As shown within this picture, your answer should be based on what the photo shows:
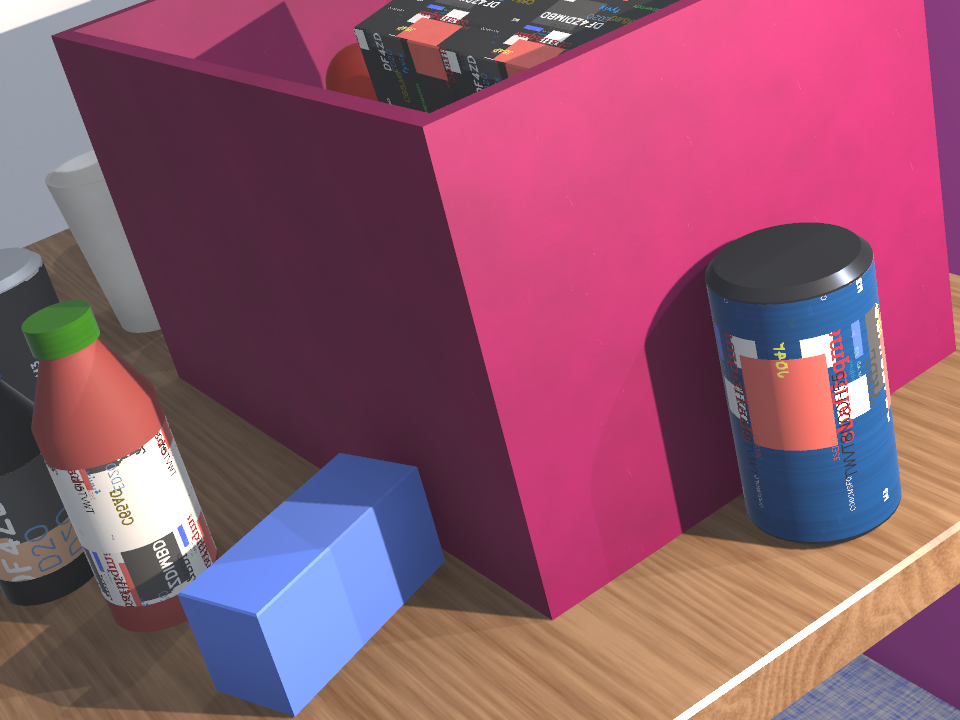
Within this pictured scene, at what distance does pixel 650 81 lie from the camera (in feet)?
1.84

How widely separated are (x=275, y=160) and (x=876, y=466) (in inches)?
11.14

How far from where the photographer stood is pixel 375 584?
62.3 cm

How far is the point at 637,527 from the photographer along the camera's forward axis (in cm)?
62.2

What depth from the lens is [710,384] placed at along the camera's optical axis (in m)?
0.62

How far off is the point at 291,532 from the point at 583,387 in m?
0.14

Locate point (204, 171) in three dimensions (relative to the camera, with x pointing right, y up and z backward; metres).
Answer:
(-0.133, 0.091, -0.703)

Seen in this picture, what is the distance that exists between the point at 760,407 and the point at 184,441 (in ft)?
1.22

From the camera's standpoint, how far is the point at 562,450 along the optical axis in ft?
1.92

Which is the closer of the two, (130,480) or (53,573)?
(130,480)

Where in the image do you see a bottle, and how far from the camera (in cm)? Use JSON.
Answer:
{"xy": [116, 469], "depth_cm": 62.9}

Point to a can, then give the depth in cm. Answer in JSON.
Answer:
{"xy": [806, 381], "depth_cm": 56.7}

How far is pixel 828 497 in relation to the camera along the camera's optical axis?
0.59 meters

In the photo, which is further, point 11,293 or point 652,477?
point 11,293

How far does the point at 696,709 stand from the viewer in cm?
54.3

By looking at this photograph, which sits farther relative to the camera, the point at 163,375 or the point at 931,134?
the point at 163,375

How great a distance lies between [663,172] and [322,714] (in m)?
0.26

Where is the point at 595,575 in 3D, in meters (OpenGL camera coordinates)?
(0.049, -0.091, -0.615)

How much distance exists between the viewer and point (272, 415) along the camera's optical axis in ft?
2.58
